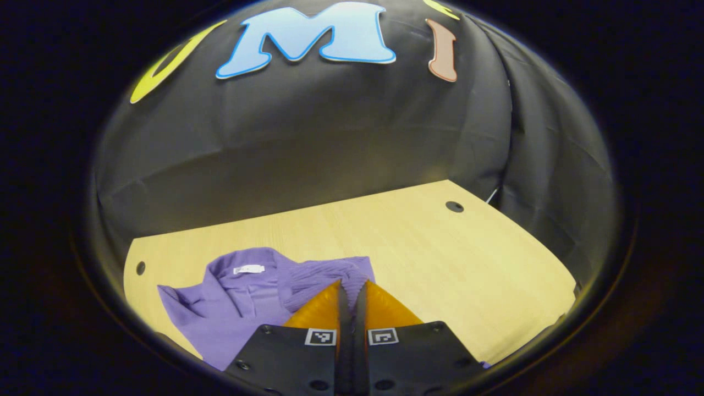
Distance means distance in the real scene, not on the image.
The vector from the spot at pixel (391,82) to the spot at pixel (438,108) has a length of 18.3 centimeters.
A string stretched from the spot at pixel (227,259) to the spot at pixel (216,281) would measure 5.3 centimeters.
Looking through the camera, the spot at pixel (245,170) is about 33.7 centimeters away.
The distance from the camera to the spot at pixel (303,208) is 45.1 centimeters.
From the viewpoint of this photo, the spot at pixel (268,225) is 38.2 centimeters away.
